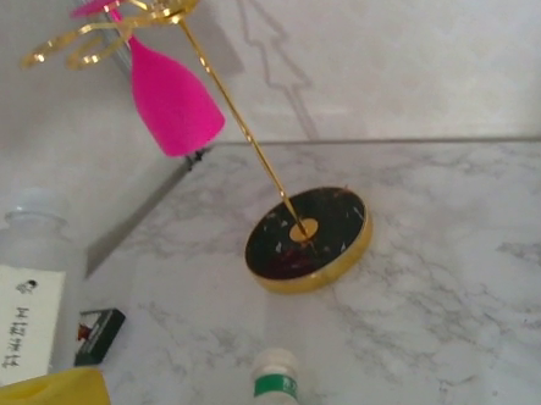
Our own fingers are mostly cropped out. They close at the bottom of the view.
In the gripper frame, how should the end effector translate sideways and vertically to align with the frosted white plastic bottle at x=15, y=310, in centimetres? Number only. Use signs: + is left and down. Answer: [17.0, 7.7]
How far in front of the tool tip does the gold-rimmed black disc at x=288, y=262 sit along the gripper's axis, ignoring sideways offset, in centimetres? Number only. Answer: 38.4
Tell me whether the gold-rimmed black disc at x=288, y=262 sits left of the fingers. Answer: Yes.
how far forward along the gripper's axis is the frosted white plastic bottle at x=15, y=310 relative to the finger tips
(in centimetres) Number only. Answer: 13.0
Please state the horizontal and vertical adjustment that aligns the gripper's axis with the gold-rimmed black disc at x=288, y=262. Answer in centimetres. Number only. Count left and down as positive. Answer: [6.2, 19.8]
